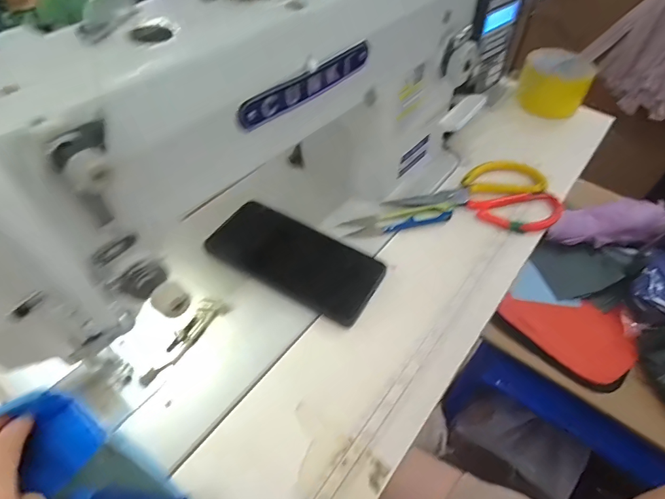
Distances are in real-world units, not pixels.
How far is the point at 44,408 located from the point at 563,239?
71.0cm

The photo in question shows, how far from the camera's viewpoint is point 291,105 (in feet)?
0.877

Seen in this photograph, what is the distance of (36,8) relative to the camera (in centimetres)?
144.0

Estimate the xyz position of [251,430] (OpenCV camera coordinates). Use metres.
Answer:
(-0.058, 0.133, 0.313)

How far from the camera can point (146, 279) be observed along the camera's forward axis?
0.245 metres

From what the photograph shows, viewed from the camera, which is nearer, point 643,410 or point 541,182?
point 541,182

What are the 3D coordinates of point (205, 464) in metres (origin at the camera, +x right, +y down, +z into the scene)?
(-0.087, 0.149, 0.297)

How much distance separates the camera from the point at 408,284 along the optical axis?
0.386 metres

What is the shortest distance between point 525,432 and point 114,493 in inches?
25.80

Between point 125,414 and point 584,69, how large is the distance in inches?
26.00

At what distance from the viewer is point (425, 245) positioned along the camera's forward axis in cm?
41.1

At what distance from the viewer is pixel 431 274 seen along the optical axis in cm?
39.4

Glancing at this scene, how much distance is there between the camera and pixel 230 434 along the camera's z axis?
0.311 m

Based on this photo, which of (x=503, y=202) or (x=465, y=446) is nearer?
(x=503, y=202)

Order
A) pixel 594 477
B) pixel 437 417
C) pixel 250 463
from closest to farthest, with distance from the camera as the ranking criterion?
pixel 250 463
pixel 437 417
pixel 594 477

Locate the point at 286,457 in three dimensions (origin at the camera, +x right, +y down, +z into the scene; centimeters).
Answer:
(-3.2, 14.8, 30.1)

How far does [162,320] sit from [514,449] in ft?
2.112

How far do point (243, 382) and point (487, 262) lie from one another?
25.3cm

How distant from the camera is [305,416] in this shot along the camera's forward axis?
12.45 inches

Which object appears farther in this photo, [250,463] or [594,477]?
[594,477]

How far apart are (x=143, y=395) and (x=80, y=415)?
39 mm

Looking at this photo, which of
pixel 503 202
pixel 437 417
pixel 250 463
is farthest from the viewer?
pixel 437 417

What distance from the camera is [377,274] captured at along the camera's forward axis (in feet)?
1.283
